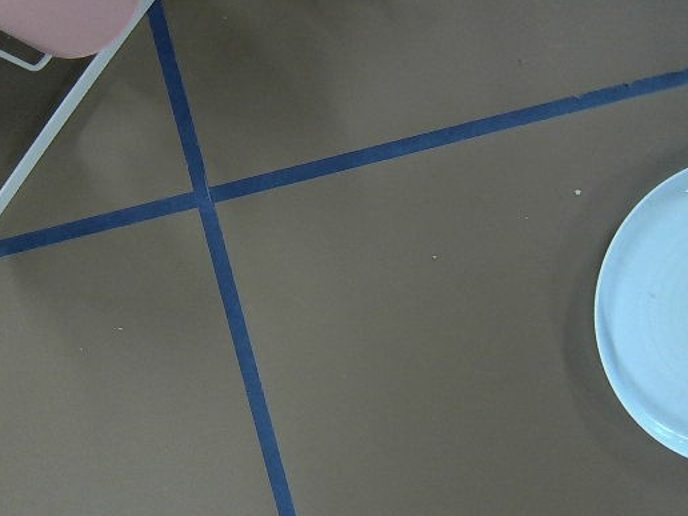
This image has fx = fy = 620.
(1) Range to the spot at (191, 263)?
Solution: approximately 368 millimetres
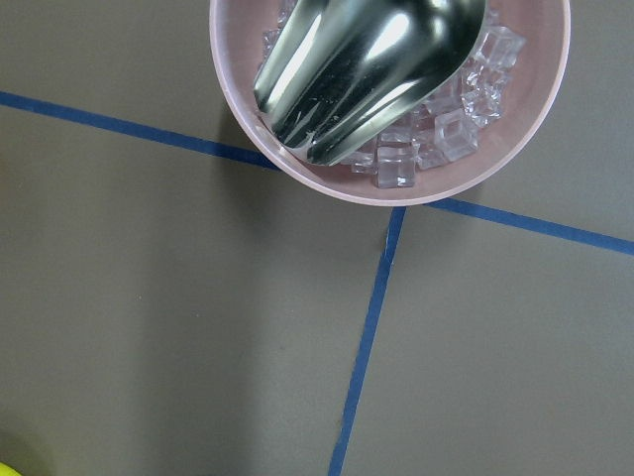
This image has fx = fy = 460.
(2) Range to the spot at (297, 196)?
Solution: approximately 351 millimetres
